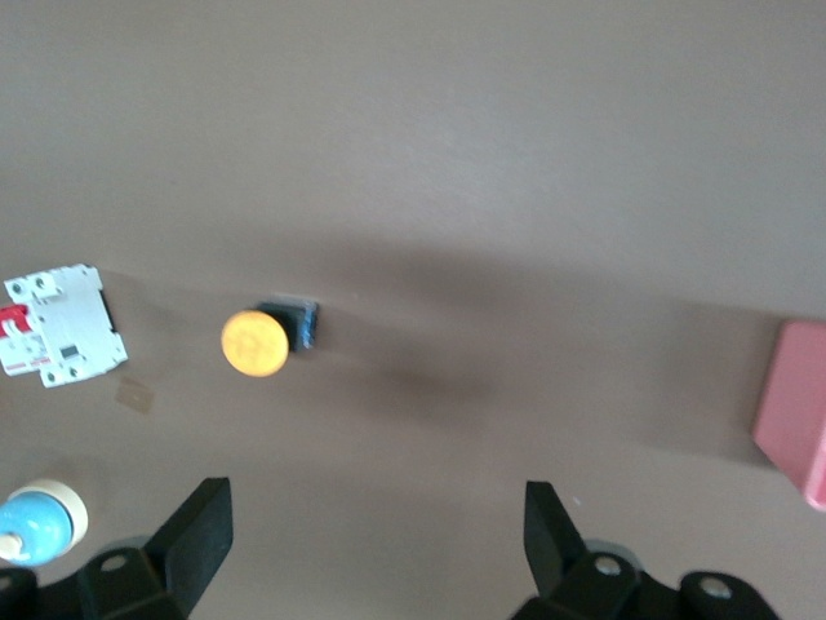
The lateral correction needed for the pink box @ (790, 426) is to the right.
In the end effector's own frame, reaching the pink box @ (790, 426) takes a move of 0.252m right, 0.031m down and 0.148m forward.
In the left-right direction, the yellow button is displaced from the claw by 0.083m left.
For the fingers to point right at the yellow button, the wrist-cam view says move up.
